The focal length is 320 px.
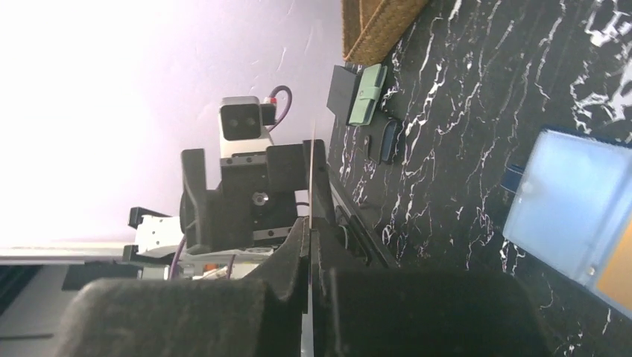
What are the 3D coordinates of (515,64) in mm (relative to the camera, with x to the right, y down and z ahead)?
(185, -110, 298)

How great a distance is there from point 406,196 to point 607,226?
266 millimetres

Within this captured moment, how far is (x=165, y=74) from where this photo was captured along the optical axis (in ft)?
2.401

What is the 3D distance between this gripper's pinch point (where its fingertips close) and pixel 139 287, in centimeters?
11.8

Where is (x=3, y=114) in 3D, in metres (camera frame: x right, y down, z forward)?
(-0.674, -0.146, 0.689)

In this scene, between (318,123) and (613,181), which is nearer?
(613,181)

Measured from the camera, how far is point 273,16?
0.733 metres

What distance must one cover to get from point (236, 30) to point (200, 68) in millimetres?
121

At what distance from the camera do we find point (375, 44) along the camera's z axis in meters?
0.517

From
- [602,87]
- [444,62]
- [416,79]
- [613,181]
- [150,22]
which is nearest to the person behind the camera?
[613,181]

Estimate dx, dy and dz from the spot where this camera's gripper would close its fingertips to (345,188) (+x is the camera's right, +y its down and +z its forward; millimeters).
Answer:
(65, -4, 556)

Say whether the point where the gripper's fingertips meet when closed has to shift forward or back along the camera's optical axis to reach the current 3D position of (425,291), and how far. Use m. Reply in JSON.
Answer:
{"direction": "back", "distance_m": 0.117}

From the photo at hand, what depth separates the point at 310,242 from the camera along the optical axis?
0.107 meters

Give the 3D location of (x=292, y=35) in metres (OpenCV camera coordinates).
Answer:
(-0.056, -0.344, 0.755)

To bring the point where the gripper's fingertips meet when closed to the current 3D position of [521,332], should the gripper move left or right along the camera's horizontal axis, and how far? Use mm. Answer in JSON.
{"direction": "right", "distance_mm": 21}

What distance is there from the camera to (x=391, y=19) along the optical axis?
463 mm

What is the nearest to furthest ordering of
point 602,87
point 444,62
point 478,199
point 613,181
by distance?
point 613,181
point 602,87
point 478,199
point 444,62

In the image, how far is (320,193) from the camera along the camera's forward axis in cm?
27.9

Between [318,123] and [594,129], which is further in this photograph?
[318,123]

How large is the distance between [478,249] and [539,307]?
0.249 ft

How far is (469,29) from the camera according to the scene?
0.359 metres

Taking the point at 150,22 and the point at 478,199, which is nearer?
the point at 478,199

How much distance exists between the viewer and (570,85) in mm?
247

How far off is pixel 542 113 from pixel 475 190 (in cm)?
9.7

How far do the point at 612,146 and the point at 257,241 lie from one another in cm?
28.5

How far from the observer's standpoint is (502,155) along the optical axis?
30.5 centimetres

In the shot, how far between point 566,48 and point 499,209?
0.470ft
